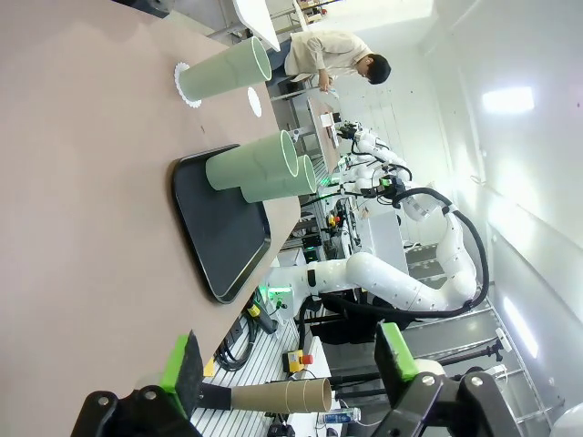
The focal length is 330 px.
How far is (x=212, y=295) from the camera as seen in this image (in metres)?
0.545

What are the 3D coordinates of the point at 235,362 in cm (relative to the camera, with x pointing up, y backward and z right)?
(-37.0, -80.8, -13.9)

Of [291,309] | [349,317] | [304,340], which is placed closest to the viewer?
[291,309]

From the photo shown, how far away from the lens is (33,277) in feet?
0.790

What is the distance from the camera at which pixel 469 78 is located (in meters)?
3.314

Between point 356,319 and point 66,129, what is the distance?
2.979 meters

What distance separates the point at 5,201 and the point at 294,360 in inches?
42.91

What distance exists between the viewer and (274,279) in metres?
1.114

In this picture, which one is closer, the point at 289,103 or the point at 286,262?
the point at 286,262

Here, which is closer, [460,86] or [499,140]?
[499,140]

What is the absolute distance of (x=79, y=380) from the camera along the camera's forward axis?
259 mm

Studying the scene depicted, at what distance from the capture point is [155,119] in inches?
18.72

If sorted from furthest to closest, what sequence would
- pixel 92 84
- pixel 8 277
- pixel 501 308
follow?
pixel 501 308, pixel 92 84, pixel 8 277

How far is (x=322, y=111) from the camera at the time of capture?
2.585 meters

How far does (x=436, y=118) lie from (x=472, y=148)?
113.5cm

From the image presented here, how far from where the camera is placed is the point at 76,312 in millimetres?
281

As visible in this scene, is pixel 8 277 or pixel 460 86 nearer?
pixel 8 277

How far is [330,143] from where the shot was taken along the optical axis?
265.4cm

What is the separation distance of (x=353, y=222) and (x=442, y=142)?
2.929 meters

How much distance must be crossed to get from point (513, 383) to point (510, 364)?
26.8 centimetres

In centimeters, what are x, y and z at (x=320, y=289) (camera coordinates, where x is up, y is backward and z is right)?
(-22.4, -108.3, 10.5)

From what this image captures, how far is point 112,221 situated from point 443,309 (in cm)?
95.8

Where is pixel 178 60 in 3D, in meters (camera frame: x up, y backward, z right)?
(0.314, -0.567, -0.213)
